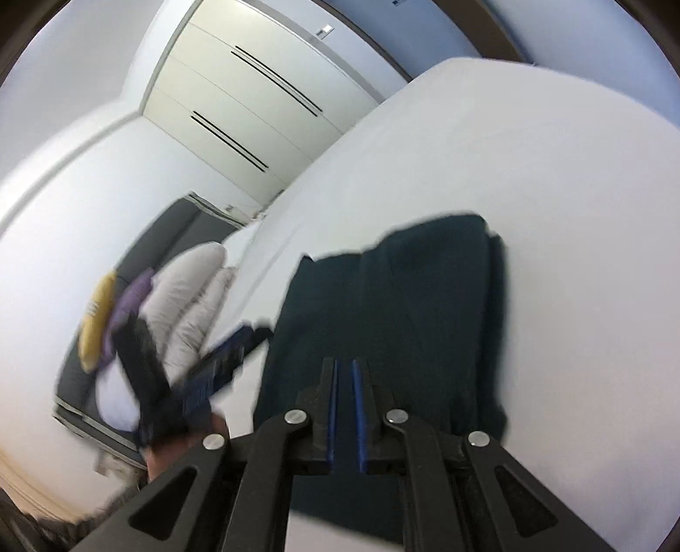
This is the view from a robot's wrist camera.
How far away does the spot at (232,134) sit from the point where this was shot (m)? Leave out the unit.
2.19
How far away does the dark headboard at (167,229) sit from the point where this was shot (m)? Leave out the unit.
1.74
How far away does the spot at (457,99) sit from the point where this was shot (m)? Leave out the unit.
0.46
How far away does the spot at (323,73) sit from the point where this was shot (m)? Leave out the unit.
1.73
